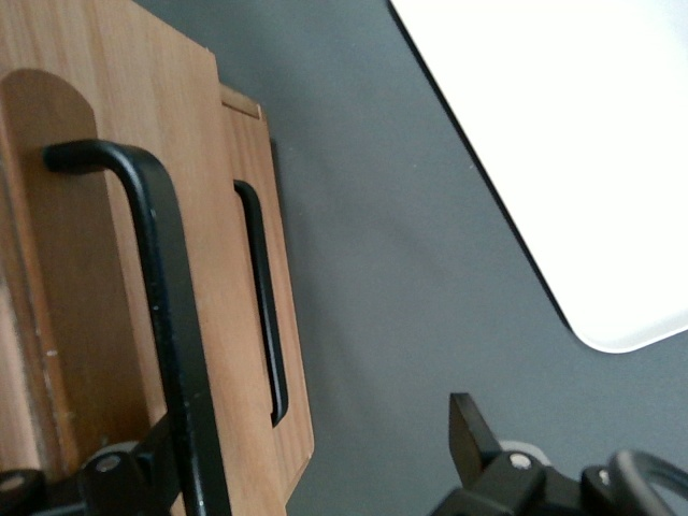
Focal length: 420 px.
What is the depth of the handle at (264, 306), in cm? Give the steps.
Physical span ≈ 15.4 cm
Edge pixels: (245, 183), (283, 417)
Span in the image = √((283 − 245)² + (417 − 183)²) = 237 px
Depth = focal length × physical span ÷ span in the image = 420 × 15.4 ÷ 237 = 27.3 cm
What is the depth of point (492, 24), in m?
0.33
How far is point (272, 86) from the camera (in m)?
0.38
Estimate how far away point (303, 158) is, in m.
0.38
